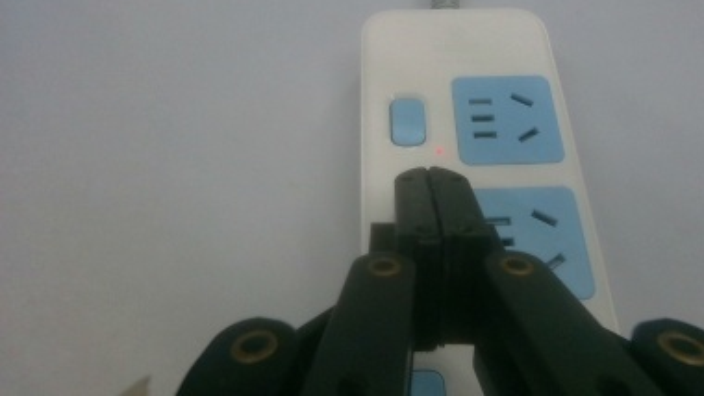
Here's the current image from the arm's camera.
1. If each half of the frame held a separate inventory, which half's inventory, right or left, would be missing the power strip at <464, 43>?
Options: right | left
left
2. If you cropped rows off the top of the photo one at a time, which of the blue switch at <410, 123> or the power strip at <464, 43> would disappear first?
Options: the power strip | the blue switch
the power strip
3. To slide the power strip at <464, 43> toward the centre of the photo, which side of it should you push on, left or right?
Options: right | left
right
